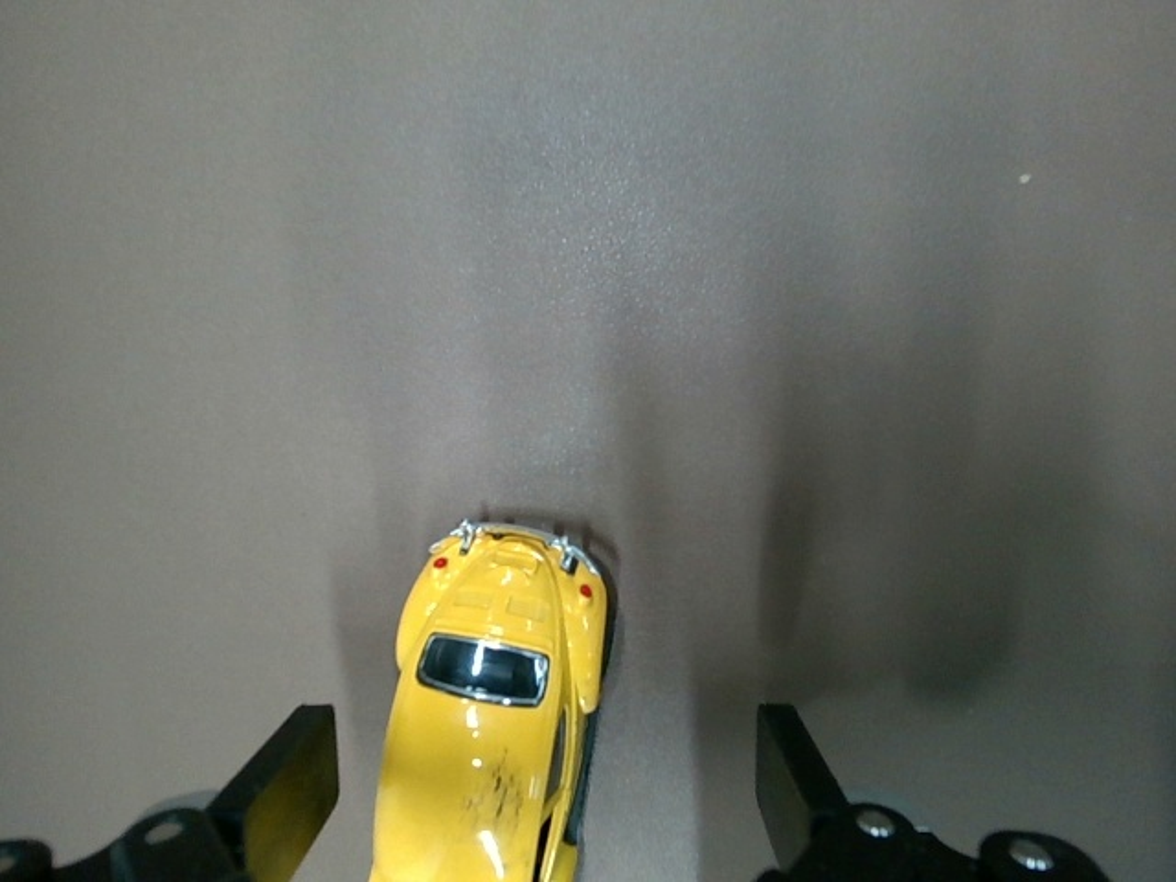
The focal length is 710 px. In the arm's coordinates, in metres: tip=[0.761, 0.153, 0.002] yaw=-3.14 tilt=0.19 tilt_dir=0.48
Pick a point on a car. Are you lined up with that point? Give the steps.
Car: at (495, 710)
Where the gripper would land: (549, 718)
Gap right in the image ≈ -0.003 m
Gap up in the image ≈ 0.018 m
Image right, in the arm's axes = (cos(yaw), sin(yaw)) = (cos(-3.14), sin(-3.14)) = (-1.000, -0.002)
Image up, in the arm's axes = (-sin(yaw), cos(yaw)) = (0.002, -1.000)
Move = gap right * image right + gap up * image up = -0.003 * (-1.000, -0.002) + 0.018 * (0.002, -1.000) = (0.003, -0.018) m
Target = tip + move = (0.761, 0.153) + (0.003, -0.018) = (0.764, 0.135) m
Distance to move = sqrt(0.003^2 + (-0.018)^2) = 0.018 m
Lined up (within 0.02 m)? 0.018 < 0.02, so yes
